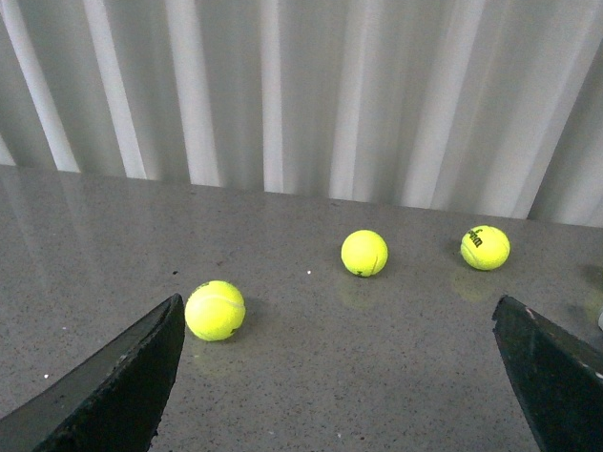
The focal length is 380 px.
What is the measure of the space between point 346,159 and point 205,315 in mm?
422

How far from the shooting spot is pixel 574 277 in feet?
1.909

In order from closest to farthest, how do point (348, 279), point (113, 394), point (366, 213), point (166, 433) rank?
point (113, 394) < point (166, 433) < point (348, 279) < point (366, 213)

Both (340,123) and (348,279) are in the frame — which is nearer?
(348,279)

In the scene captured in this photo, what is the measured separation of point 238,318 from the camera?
43.1 centimetres

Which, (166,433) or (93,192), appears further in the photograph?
(93,192)

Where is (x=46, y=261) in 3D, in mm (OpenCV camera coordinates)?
(-374, 52, 553)

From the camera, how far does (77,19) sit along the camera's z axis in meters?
0.662

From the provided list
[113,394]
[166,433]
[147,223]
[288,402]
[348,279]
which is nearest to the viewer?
[113,394]

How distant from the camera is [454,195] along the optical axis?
2.416ft

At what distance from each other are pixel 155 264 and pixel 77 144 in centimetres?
43.8

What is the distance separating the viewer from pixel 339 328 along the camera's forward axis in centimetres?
46.8

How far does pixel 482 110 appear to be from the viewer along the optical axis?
0.652m

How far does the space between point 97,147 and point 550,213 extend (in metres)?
0.935

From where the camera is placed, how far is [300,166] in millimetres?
747

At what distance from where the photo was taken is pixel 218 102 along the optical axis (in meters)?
0.702

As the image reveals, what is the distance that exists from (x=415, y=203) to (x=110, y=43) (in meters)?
0.625

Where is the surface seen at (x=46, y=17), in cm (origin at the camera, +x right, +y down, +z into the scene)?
(-44.9, -36.6, 67.0)

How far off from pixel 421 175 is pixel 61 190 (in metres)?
0.706

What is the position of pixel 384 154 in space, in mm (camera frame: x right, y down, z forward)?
(154, -132, 713)

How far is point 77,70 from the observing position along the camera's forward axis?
718 millimetres

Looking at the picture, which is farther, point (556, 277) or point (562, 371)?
point (556, 277)

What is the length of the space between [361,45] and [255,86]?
0.194 meters
